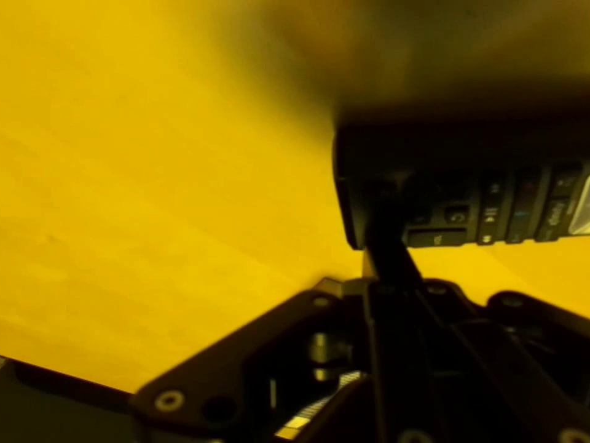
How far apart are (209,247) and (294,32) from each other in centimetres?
11.8

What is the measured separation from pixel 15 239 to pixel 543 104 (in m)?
0.242

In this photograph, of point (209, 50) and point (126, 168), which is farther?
point (126, 168)

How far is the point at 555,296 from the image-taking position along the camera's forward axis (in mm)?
229

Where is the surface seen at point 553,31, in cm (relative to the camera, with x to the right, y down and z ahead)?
(7.3, -5.3, 12.7)

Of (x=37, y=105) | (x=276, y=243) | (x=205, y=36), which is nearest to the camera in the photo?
(x=205, y=36)

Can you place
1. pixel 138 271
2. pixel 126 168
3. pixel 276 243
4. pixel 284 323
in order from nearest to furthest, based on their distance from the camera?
pixel 284 323 → pixel 126 168 → pixel 276 243 → pixel 138 271

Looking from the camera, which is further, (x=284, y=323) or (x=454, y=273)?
(x=454, y=273)

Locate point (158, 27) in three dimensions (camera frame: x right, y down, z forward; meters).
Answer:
(-0.041, -0.058, 0.136)

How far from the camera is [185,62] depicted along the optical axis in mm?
144

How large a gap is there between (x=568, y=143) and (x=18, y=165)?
202mm

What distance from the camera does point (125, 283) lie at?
0.255 m

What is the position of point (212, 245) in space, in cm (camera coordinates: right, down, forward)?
(-4.0, 1.1, 21.9)

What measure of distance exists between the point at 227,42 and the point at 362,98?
46 millimetres

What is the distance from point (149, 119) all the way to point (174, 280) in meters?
0.110

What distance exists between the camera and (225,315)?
0.900 feet

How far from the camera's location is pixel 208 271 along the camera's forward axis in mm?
238

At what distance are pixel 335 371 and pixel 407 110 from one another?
8.7 centimetres

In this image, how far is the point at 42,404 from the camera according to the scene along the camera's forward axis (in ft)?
6.515

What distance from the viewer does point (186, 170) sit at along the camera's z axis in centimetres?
18.1

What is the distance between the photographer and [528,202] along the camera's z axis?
0.471 ft

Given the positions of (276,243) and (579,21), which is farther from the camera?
(276,243)

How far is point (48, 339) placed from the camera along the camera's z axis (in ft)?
1.068
